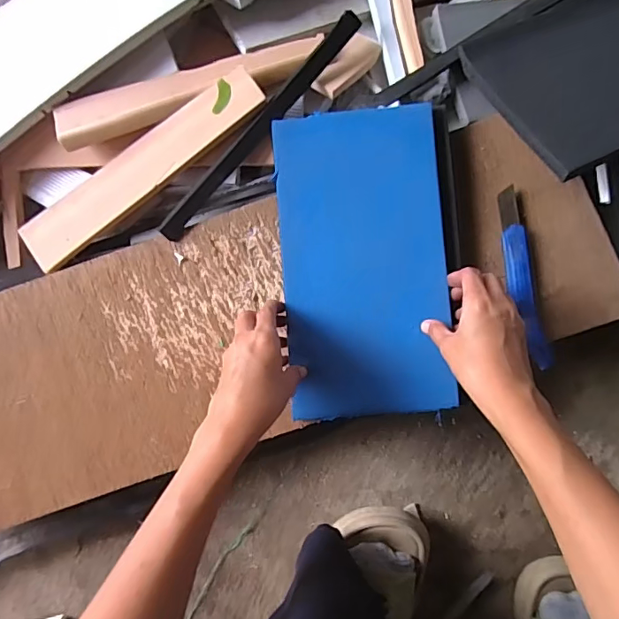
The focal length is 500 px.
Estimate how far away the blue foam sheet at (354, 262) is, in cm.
46.1
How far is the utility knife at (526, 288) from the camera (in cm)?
47.3
